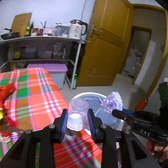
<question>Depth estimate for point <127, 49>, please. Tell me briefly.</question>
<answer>It's 7.6 ft away.</answer>
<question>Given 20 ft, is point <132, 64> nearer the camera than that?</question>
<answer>yes</answer>
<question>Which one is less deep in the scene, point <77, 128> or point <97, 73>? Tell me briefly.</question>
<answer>I'd say point <77, 128>.</answer>
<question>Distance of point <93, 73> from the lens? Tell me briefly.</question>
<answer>Depth: 4.2 ft.</answer>
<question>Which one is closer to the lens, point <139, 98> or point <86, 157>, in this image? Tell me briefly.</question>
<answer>Closer: point <86, 157></answer>
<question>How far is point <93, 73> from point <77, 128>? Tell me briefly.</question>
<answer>Around 3.9 ft.</answer>
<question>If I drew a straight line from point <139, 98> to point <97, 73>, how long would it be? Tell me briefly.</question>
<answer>My estimate is 4.1 ft.</answer>
